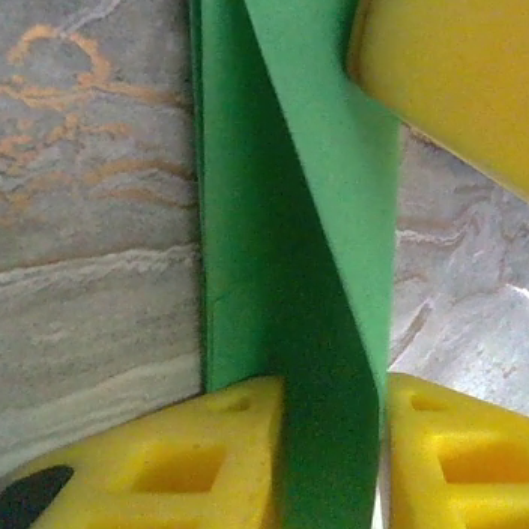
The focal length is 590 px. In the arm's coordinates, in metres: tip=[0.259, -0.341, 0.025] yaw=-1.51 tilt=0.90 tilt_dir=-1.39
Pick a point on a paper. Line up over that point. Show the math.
Paper: at (284, 200)
Spot straight below the gripper: (328, 406)
Error right in the picture ≈ -0.001 m
Error up in the picture ≈ 0.034 m
Picture right, in the arm's axes = (cos(yaw), sin(yaw)) = (cos(-1.51), sin(-1.51)) = (0.061, -0.998)
Picture up, in the arm's axes = (-sin(yaw), cos(yaw)) = (0.998, 0.061)
Move = error right * picture right + error up * picture up = -0.001 * (0.061, -0.998) + 0.034 * (0.998, 0.061) = (0.034, 0.003) m
New position = tip + move = (0.259, -0.341) + (0.034, 0.003) = (0.293, -0.338) m
Length of the move = sqrt(0.034^2 + 0.003^2) = 0.034 m
Lined up already (within 0.02 m)? 0.034 >= 0.02, so no
